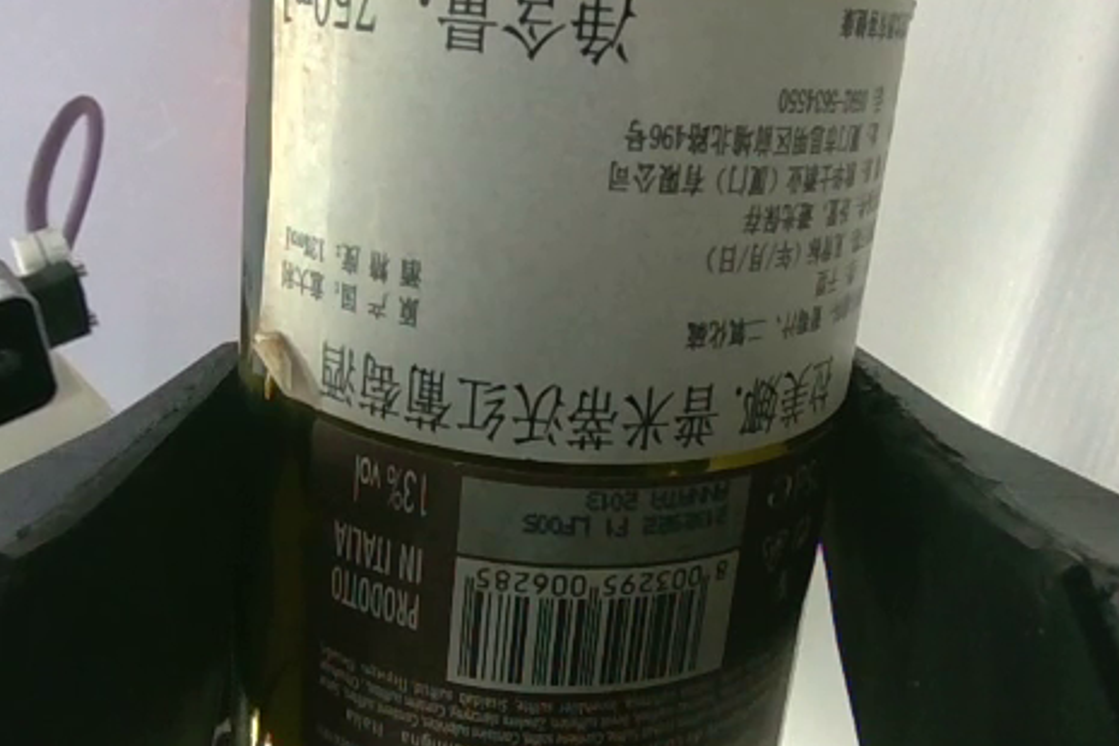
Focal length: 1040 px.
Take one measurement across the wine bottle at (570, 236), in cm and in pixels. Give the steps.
Real span ≈ 6.2 cm
Opposite edges: (245, 227), (870, 245)
Apparent span = √((870 − 245)² + (245 − 227)²) = 625 px
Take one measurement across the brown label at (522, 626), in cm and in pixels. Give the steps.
Real span ≈ 4.9 cm
Opposite edges: (311, 618), (792, 637)
Apparent span = √((792 − 311)² + (637 − 618)²) = 481 px
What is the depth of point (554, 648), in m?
0.093
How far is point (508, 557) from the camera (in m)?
0.092
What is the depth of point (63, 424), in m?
0.285
